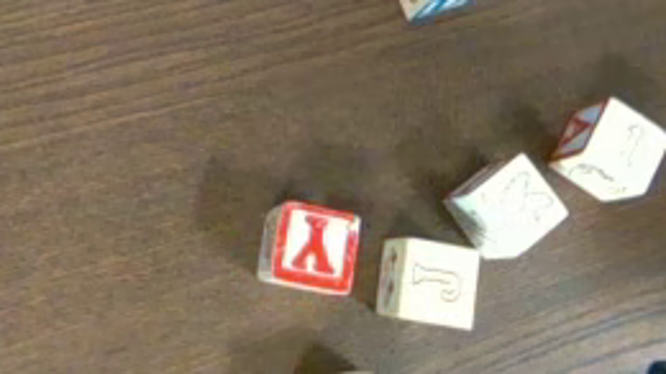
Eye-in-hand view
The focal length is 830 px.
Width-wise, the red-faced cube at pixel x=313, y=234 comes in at 3.4 cm.
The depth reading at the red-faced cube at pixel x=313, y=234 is 31.3 cm.
